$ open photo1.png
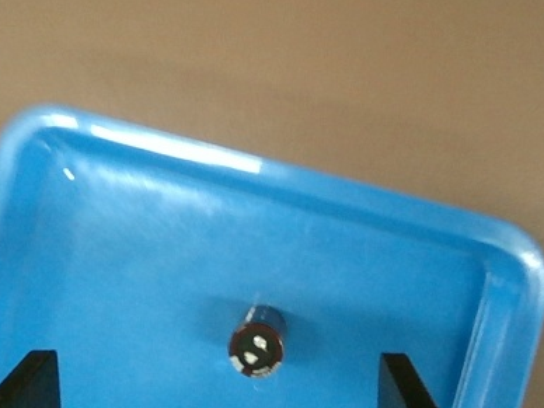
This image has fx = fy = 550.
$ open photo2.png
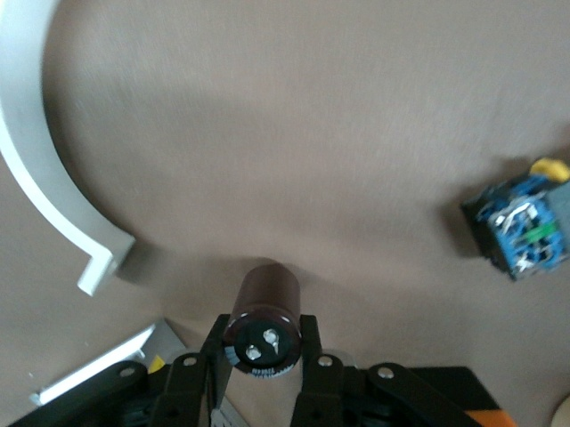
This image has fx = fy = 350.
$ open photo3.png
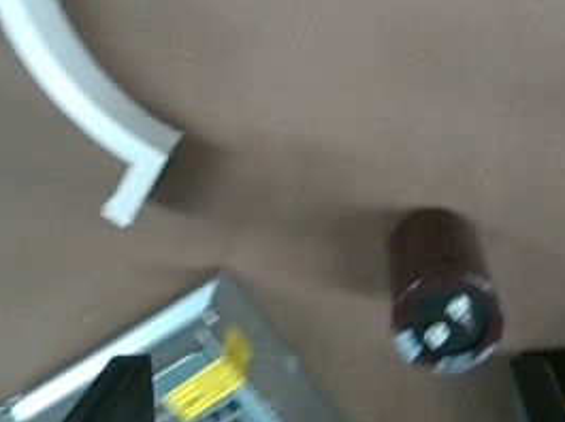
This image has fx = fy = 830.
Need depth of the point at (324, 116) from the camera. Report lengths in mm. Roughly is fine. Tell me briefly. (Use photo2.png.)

It's roughly 157 millimetres from the lens.

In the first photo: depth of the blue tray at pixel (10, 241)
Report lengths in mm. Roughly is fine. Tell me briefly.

I'd estimate 336 millimetres.

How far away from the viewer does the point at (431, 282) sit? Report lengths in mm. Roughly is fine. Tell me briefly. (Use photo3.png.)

The camera is 208 millimetres from the point at (431, 282).

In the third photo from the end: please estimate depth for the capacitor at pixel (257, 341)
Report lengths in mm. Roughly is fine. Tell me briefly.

It's about 285 millimetres away.

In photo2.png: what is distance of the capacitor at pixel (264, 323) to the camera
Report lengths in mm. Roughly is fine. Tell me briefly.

I'd say 126 millimetres.

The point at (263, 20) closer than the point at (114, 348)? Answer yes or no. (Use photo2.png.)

yes

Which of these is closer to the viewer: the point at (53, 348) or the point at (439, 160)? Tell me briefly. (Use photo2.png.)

I'd say the point at (439, 160).

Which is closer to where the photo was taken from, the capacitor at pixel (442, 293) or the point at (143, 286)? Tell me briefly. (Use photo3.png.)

The capacitor at pixel (442, 293), by the look of it.

